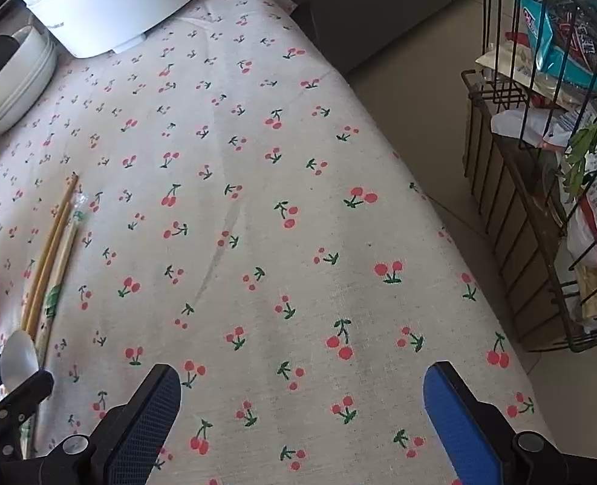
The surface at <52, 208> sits 27.4 cm from the camera.
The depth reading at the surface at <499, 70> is 27.1 cm.
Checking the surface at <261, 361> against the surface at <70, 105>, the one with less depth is the surface at <261, 361>.
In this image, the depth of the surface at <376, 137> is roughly 21.6 cm.
